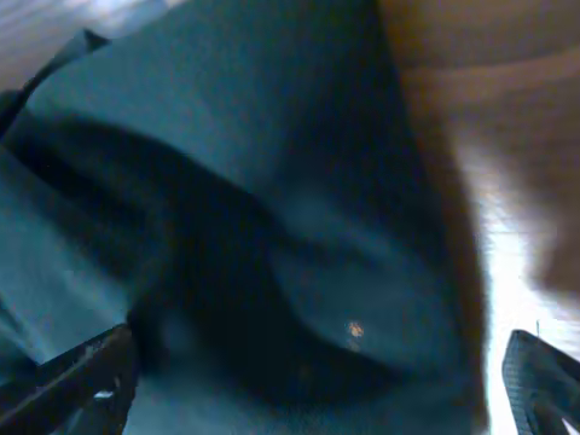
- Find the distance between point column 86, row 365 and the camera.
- 7.7 centimetres.
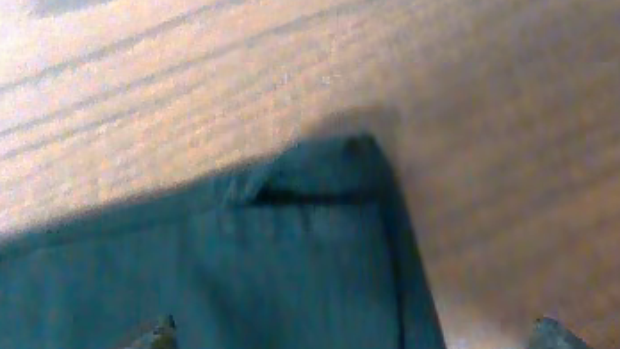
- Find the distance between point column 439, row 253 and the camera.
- 14.5 centimetres.
